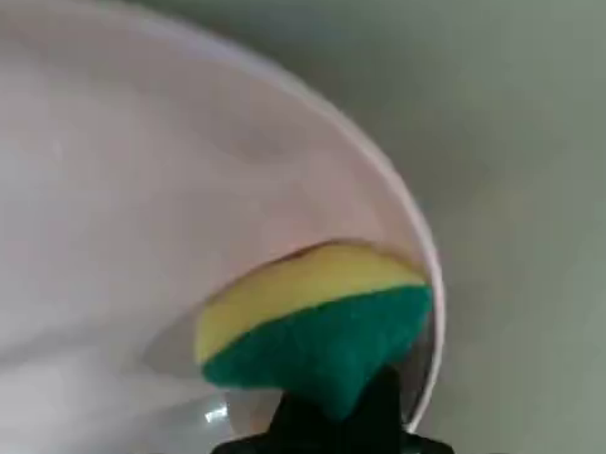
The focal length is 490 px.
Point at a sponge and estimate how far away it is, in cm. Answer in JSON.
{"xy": [311, 323], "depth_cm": 13.7}
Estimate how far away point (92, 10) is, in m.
0.091
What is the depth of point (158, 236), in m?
0.135
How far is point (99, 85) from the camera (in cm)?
11.0
